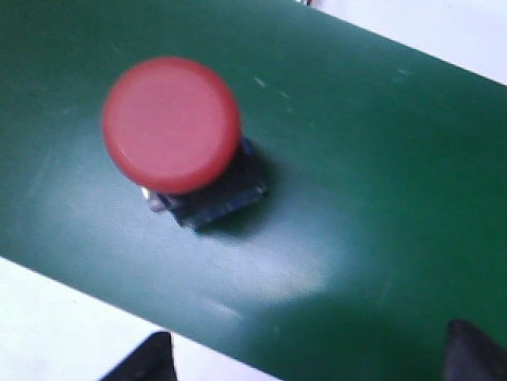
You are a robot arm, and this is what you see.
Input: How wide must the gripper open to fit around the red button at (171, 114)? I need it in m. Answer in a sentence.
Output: Side to side, the width of the red button at (171, 114) is about 0.037 meters.
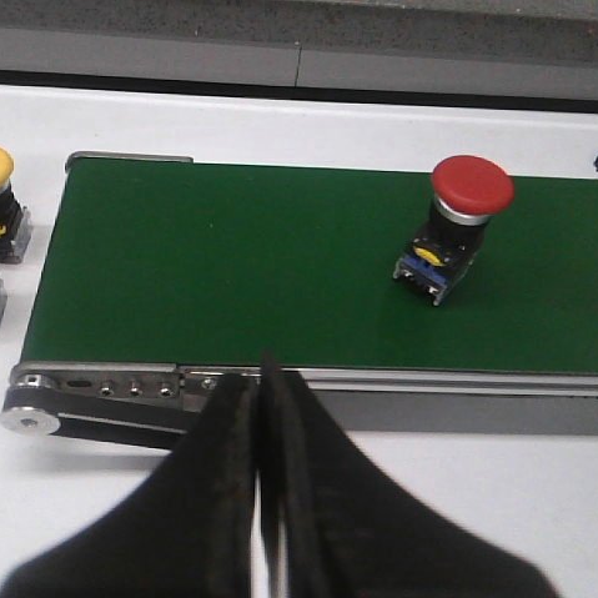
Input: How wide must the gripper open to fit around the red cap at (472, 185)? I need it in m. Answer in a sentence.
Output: Side to side, the width of the red cap at (472, 185) is about 0.039 meters.
